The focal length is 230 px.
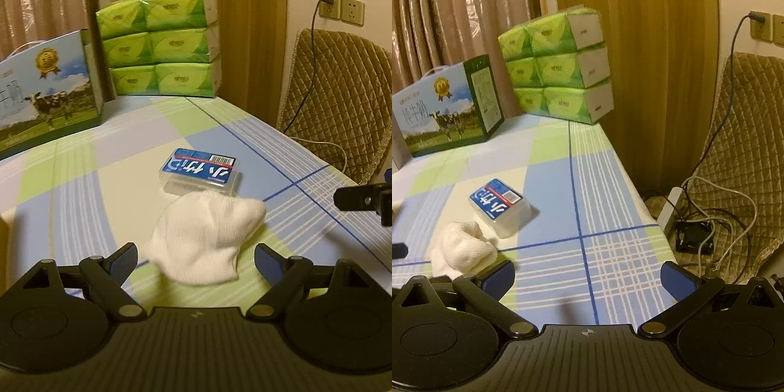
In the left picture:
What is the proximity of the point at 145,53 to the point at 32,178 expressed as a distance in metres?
0.35

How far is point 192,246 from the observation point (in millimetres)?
188

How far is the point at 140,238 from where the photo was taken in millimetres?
226

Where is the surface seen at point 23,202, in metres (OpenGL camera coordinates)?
(-0.260, -0.011, -0.268)

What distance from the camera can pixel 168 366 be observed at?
0.134 feet

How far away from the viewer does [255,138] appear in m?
0.35

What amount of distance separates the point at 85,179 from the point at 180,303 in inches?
8.67

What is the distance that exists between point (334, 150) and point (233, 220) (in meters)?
0.65

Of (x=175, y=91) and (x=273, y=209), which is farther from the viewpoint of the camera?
(x=175, y=91)

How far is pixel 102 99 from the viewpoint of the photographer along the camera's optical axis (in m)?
0.45

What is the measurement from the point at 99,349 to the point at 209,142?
0.33m

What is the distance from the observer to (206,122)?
1.283 feet

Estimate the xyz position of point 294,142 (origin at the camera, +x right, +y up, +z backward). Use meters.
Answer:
(0.162, 0.088, -0.339)

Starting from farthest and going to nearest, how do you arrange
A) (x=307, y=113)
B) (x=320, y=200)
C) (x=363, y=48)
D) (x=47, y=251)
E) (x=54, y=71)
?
(x=307, y=113)
(x=363, y=48)
(x=54, y=71)
(x=320, y=200)
(x=47, y=251)

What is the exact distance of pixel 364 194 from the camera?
0.13 m

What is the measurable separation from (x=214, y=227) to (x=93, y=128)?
35.0cm

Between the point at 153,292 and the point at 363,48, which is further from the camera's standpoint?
the point at 363,48

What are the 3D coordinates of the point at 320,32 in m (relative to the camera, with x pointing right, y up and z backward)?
(0.402, 0.526, -0.500)

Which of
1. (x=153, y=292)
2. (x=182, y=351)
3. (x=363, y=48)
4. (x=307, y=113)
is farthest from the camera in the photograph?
(x=307, y=113)

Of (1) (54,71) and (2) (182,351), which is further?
(1) (54,71)

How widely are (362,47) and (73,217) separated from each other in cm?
79.8

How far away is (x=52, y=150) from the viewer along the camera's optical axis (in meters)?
0.36

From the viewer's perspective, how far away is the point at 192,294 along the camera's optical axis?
0.598 ft
